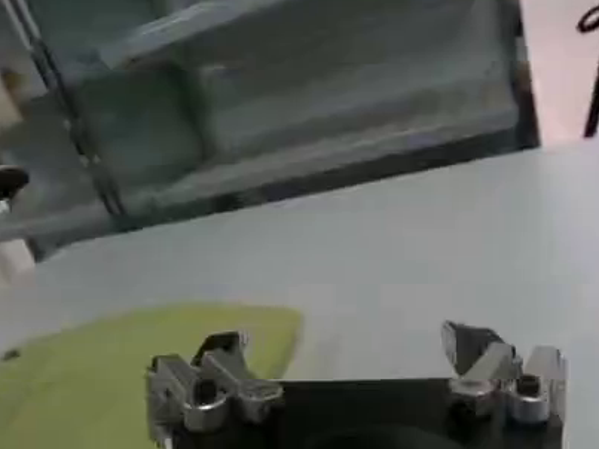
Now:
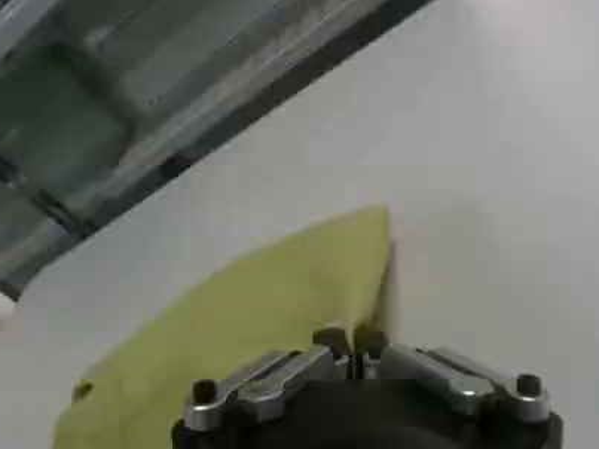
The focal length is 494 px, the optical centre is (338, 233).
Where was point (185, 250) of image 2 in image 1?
[197, 276]
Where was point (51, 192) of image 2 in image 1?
[113, 181]
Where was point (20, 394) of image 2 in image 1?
[1, 340]
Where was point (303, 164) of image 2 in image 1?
[327, 245]
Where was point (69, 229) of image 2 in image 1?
[113, 216]
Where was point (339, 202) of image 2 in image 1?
[340, 289]
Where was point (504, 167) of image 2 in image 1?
[483, 315]
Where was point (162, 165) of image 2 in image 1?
[218, 197]
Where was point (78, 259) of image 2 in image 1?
[107, 246]
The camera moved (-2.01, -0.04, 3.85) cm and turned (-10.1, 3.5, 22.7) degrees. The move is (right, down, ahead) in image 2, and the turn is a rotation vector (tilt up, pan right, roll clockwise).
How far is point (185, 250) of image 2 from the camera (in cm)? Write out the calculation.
Same point in image 1: (197, 276)
Lens distortion: small
Without the rotation = (197, 276) rotated by (10.1, -3.5, -22.7) degrees = (177, 249)
Shift in x = 177 − 185 = -8 px, too small to triangulate
Estimated depth ≈ 48.4 cm
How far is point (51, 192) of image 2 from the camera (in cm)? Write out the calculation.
Same point in image 1: (113, 181)
Lens distortion: small
Without the rotation = (113, 181) rotated by (10.1, -3.5, -22.7) degrees = (51, 193)
Shift in y = 193 − 192 = 1 px, too small to triangulate
Estimated depth ≈ 108.7 cm
